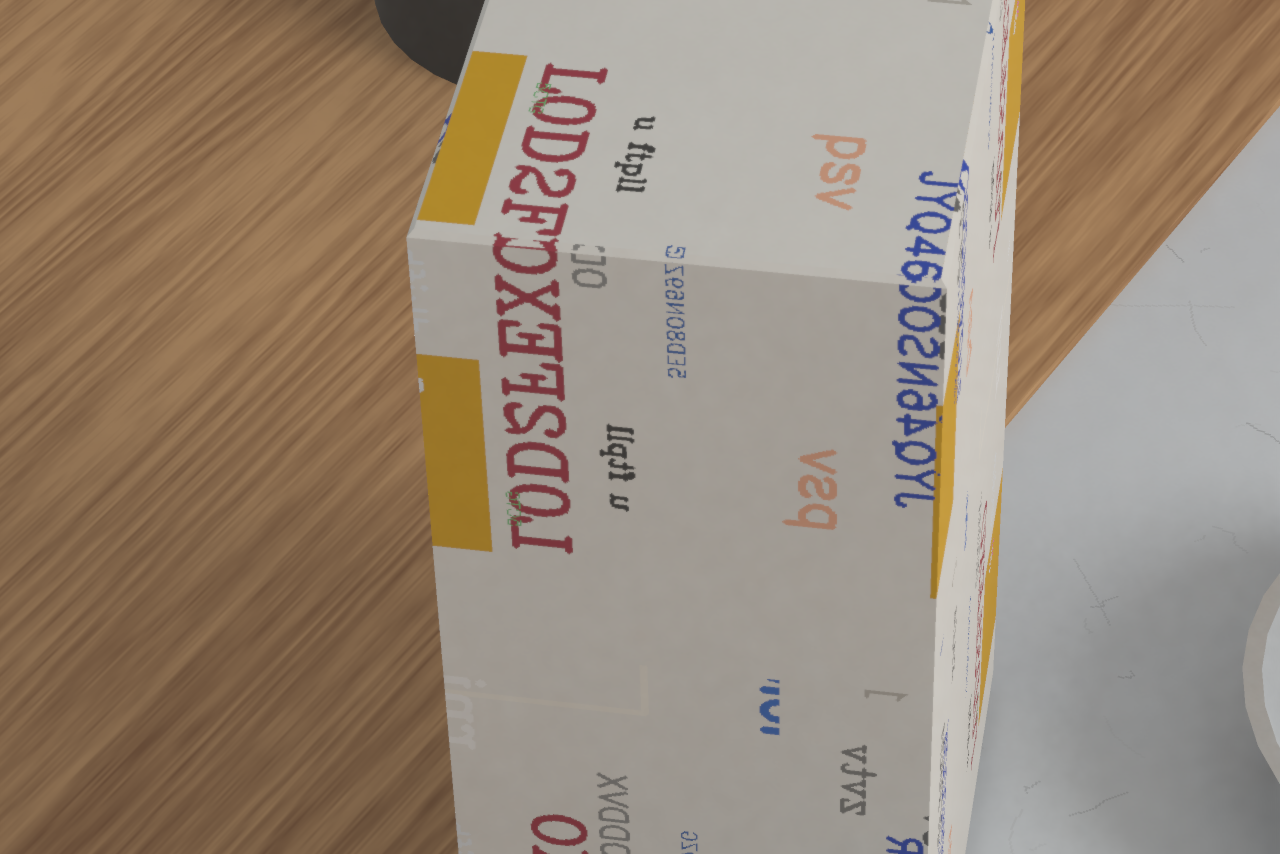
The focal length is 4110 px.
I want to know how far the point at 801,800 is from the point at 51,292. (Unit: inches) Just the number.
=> 9.6
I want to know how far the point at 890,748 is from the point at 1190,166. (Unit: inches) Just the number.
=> 9.8
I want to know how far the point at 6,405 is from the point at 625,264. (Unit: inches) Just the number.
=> 10.1
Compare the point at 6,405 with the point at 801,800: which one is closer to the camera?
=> point at 801,800
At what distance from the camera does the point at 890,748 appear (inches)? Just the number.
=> 21.1
